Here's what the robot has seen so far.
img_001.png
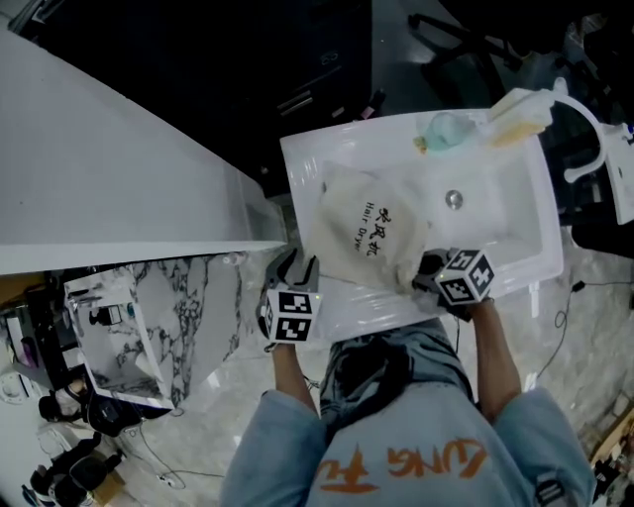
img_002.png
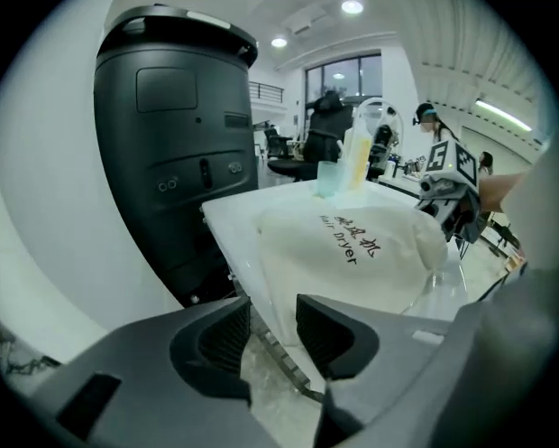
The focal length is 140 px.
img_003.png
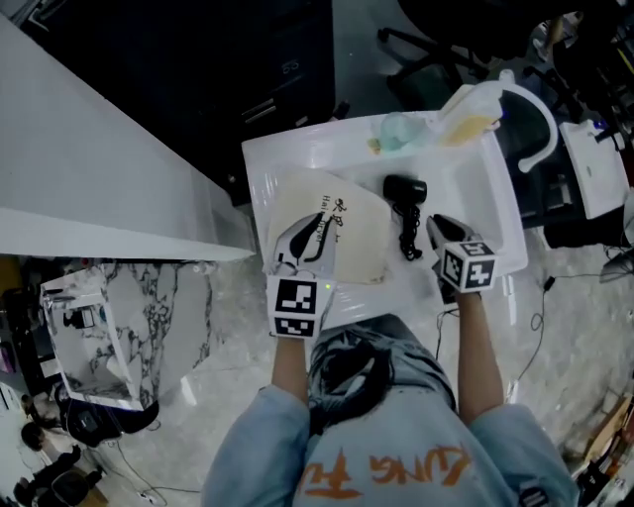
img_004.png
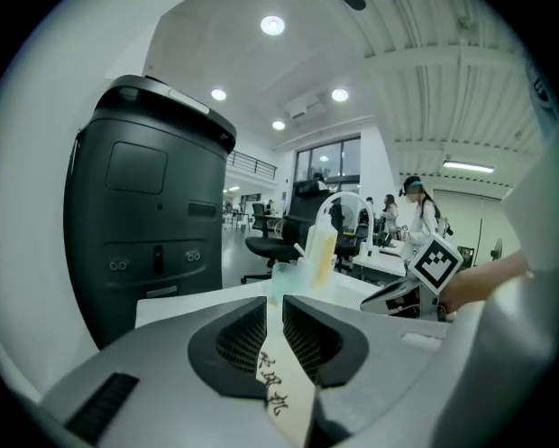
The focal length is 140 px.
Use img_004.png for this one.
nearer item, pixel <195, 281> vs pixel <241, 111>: Pixel <195, 281>
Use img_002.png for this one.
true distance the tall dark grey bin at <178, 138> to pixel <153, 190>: 14.5 centimetres
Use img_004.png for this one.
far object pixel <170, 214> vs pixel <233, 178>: Pixel <233, 178>
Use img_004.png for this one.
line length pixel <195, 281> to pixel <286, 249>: 73.7 centimetres
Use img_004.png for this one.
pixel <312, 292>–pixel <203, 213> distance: 46.8 centimetres
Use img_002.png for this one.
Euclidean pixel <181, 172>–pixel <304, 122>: 594.8 centimetres
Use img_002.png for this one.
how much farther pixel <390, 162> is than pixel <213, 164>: 44.9 centimetres
